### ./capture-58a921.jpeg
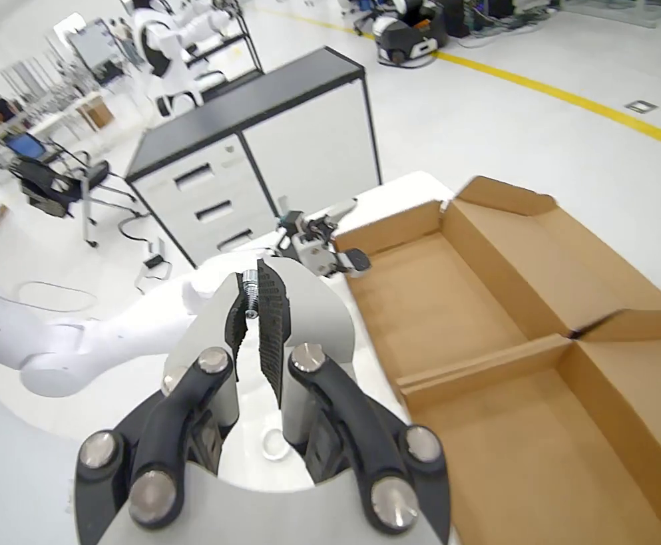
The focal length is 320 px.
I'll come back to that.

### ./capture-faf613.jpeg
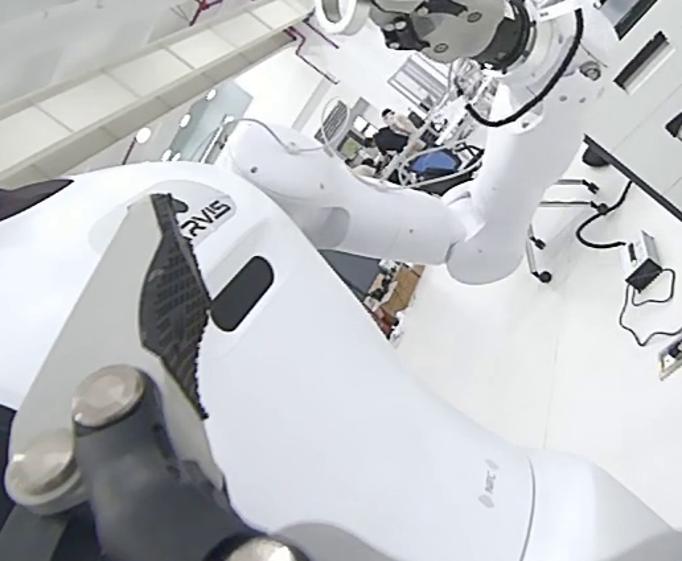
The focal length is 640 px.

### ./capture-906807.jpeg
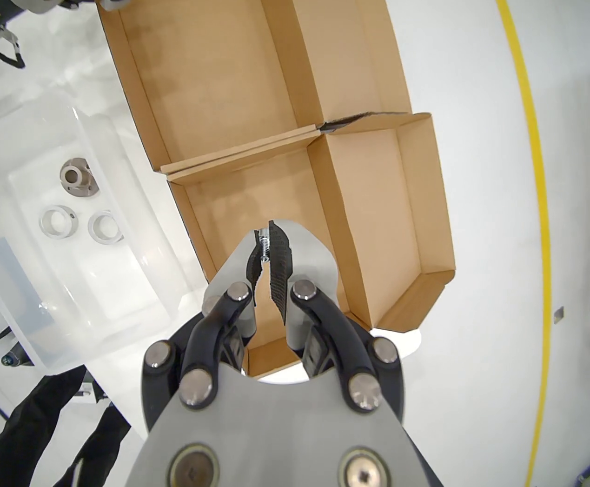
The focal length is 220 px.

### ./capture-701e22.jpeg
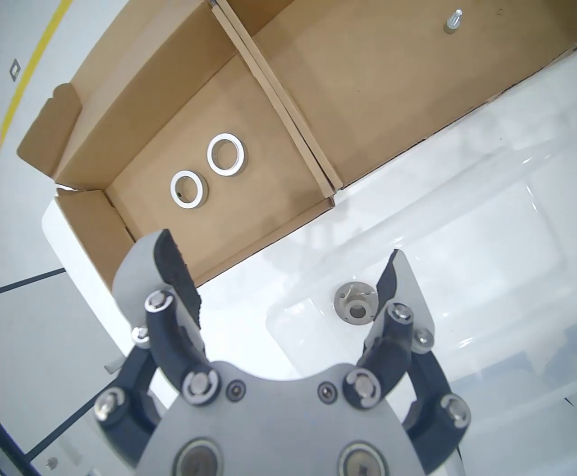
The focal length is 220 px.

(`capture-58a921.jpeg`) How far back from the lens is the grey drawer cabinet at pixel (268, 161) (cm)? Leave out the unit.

91.4

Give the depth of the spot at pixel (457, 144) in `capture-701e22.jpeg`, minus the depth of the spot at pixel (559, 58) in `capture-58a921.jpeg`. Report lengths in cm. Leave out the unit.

-235.0

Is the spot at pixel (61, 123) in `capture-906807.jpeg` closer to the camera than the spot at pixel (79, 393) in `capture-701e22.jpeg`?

yep

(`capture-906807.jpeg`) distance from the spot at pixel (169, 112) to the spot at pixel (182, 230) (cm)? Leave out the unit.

17.5

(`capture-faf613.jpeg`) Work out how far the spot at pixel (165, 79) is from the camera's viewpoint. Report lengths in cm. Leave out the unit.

582.2

